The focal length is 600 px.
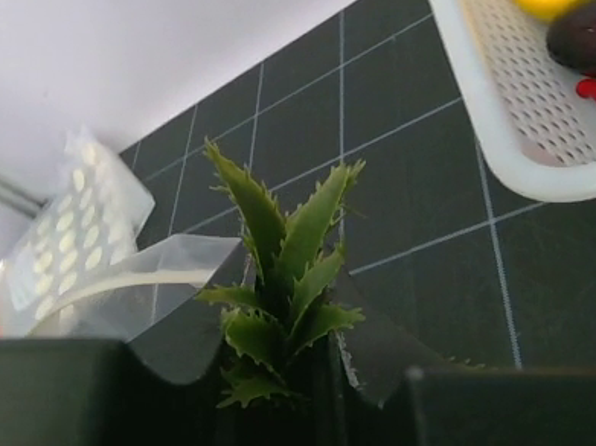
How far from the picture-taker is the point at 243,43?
639 millimetres

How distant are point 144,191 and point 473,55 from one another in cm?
45.3

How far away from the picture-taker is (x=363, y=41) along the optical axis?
527mm

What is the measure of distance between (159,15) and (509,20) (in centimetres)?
39.4

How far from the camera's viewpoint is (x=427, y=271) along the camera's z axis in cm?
36.3

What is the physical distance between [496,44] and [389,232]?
14.2cm

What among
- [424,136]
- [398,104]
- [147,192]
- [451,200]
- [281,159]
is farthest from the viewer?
[147,192]

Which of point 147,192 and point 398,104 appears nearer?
point 398,104

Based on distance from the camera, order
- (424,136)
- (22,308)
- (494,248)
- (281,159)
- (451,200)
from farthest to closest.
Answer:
(22,308), (281,159), (424,136), (451,200), (494,248)

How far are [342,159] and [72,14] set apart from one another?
0.358 m

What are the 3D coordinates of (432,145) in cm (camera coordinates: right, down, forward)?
(9.3, -5.4, 41.1)

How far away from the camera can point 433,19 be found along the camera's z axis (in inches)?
18.80

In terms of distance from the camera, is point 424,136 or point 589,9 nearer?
point 589,9

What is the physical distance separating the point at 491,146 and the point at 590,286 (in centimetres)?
10.7

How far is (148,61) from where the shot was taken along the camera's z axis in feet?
2.197

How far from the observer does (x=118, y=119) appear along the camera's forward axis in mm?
751

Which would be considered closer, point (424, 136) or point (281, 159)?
point (424, 136)

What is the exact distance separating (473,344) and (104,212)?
491 mm

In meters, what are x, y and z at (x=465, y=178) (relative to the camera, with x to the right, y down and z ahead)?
(0.106, -0.028, 0.378)

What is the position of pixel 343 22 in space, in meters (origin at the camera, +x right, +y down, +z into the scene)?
(0.044, -0.194, 0.565)

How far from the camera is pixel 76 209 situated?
0.756 m

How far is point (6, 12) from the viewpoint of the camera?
0.623 metres

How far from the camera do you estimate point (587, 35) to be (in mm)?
310
